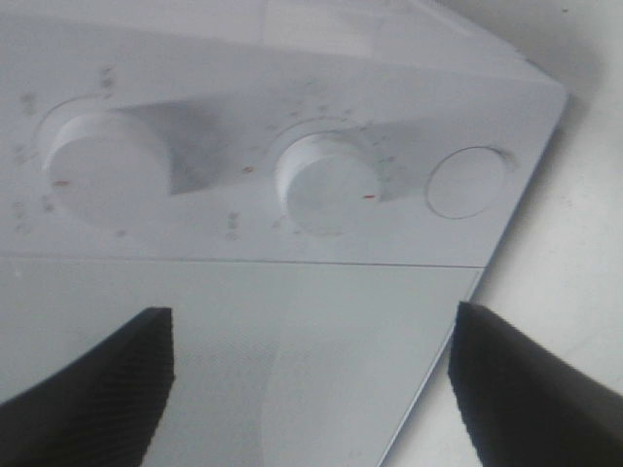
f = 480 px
1. What advance is still needed to bring the fingertips level with the round button in inches? A rough figure will do.
4
2. Can you see if the round button is left of the fingertips?
Nope.
